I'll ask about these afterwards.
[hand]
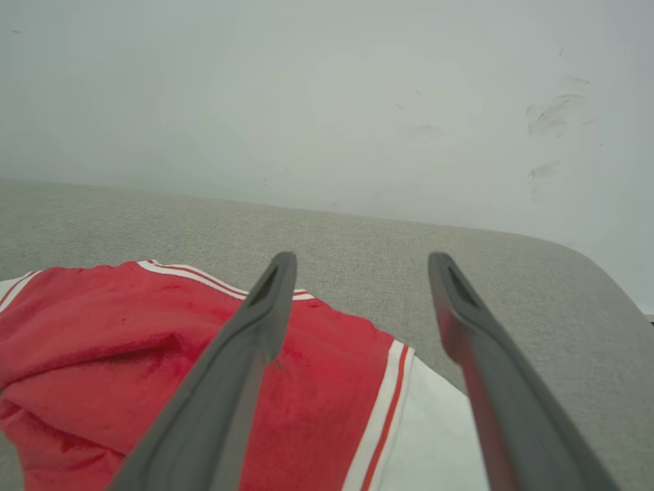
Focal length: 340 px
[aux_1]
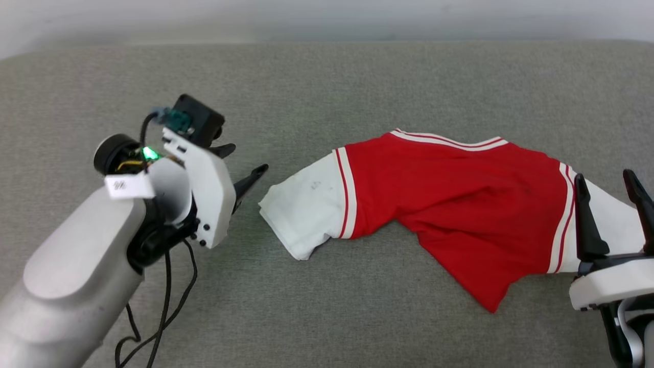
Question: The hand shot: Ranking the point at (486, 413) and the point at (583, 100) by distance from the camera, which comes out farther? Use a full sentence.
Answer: Of the two, the point at (486, 413) and the point at (583, 100), the farther is the point at (583, 100).

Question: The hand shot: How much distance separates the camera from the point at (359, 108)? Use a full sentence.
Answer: The photo places the point at (359, 108) at a depth of 51.0 centimetres.

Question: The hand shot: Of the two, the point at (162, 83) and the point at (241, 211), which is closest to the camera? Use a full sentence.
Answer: Between the point at (162, 83) and the point at (241, 211), the one more in the foreground is the point at (241, 211).

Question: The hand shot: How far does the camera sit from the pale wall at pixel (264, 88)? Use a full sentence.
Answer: The depth at the pale wall at pixel (264, 88) is 51.3 centimetres.

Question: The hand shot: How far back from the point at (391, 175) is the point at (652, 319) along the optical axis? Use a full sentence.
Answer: Seen from the camera, the point at (652, 319) lies further off than the point at (391, 175) by about 11.2 centimetres.

